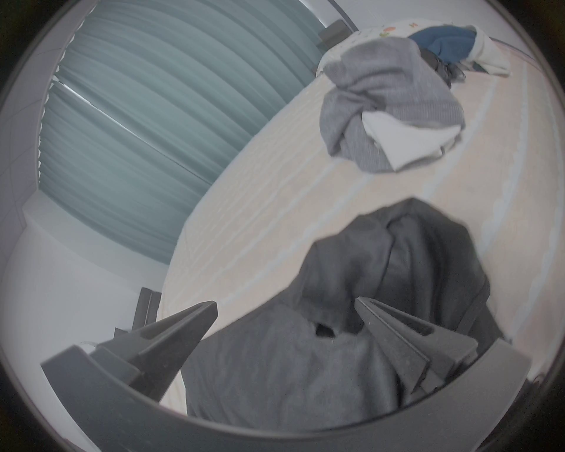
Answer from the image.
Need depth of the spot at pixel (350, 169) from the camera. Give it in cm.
It's about 20.9 cm away.
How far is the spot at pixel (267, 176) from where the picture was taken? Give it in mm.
Estimated at 404 mm.
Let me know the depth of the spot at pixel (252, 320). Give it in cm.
It's 19.2 cm away.
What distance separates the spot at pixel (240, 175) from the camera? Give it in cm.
60.6 cm, roughly.
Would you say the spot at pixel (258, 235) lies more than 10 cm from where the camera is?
Yes
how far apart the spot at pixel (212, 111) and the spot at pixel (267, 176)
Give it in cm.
Approximately 106.3 cm.
